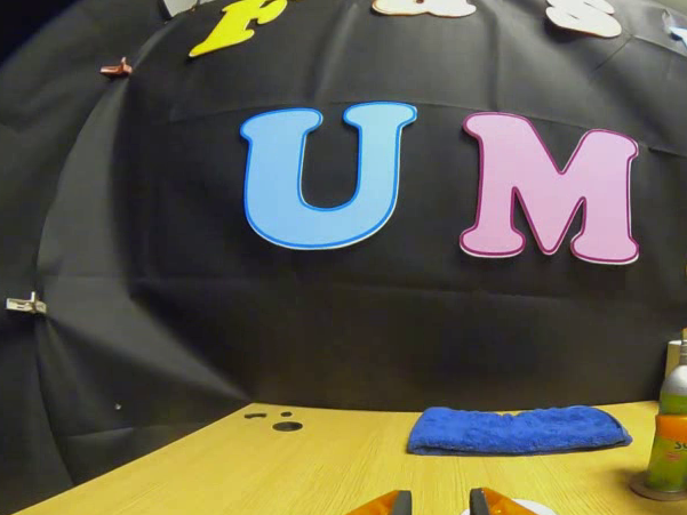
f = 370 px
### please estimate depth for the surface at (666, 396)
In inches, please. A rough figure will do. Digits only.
9

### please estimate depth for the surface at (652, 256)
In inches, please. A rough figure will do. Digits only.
22

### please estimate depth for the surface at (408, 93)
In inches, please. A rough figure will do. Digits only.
27

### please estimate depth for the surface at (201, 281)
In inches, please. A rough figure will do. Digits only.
28

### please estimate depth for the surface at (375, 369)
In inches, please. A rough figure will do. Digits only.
26

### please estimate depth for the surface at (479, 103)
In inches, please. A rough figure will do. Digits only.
26

